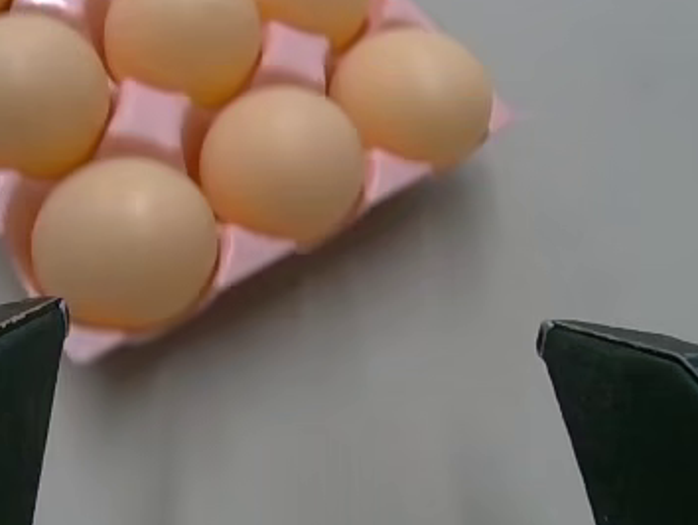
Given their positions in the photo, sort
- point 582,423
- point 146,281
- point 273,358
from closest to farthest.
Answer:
point 582,423 → point 146,281 → point 273,358

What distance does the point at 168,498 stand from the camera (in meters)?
0.168

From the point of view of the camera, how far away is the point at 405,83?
20.3 centimetres

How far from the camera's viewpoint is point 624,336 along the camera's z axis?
3.64 inches

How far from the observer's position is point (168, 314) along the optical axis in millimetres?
163

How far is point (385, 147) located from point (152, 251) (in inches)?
2.83

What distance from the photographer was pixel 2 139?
0.550ft

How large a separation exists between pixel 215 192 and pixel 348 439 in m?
0.066

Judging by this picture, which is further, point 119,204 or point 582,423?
point 119,204

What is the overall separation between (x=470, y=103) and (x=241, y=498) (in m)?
0.112

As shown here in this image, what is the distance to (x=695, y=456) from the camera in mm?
75

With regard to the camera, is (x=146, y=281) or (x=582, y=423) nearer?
(x=582, y=423)

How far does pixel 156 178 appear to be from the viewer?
16.6 centimetres

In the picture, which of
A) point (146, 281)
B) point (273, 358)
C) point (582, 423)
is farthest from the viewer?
point (273, 358)

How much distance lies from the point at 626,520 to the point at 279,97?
0.420 ft

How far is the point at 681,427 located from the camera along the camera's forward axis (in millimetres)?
77

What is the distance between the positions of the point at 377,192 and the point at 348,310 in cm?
3.2

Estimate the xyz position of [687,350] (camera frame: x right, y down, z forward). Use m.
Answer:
(0.034, 0.009, 0.082)

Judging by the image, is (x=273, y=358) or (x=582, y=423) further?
(x=273, y=358)

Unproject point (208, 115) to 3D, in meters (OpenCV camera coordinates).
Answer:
(-0.036, -0.037, 0.195)

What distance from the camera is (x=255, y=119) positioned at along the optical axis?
0.600 feet

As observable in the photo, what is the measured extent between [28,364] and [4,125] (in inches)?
4.15

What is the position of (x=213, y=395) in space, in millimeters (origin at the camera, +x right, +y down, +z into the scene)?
(-32, 32, 183)
